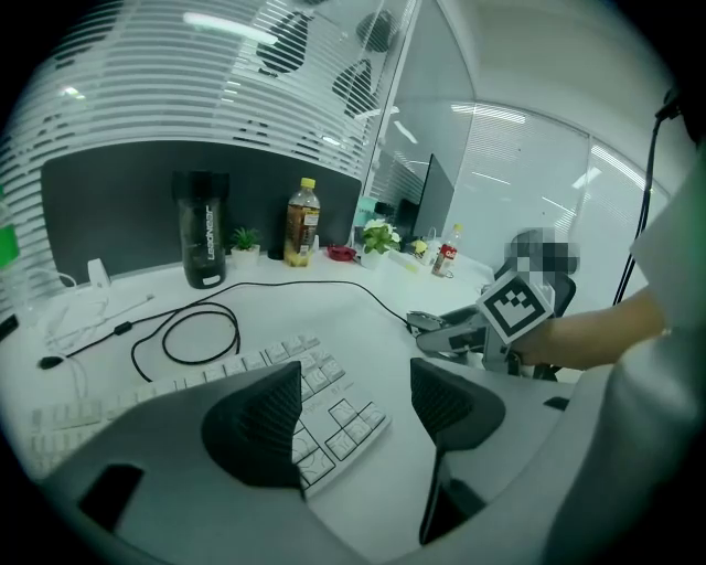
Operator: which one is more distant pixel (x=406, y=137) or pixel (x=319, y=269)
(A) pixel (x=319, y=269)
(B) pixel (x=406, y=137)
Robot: B
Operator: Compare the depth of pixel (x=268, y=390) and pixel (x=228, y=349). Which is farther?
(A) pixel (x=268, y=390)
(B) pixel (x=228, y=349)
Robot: B
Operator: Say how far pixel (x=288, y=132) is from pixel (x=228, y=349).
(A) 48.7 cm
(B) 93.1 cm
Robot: A
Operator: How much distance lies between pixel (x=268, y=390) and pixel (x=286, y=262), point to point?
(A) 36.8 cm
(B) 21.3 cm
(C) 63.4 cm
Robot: A
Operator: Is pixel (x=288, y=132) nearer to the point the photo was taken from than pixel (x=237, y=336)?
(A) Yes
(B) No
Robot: B
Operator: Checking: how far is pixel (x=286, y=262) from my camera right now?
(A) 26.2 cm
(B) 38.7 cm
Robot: B
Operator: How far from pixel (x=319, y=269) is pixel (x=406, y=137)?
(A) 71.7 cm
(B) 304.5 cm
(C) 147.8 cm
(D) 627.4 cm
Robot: A
